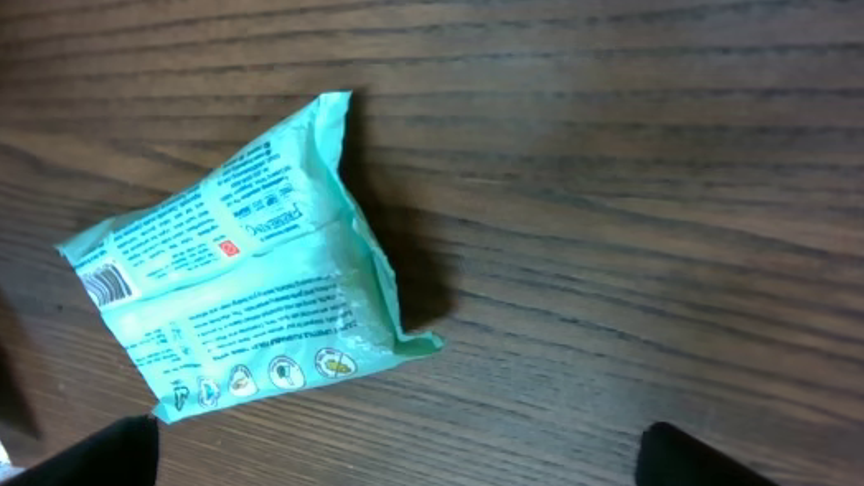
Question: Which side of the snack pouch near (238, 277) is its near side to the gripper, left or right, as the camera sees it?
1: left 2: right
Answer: 2

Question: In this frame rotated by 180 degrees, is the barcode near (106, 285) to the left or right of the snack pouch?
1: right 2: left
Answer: 1

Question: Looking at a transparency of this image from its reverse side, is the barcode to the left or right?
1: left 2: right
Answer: 2

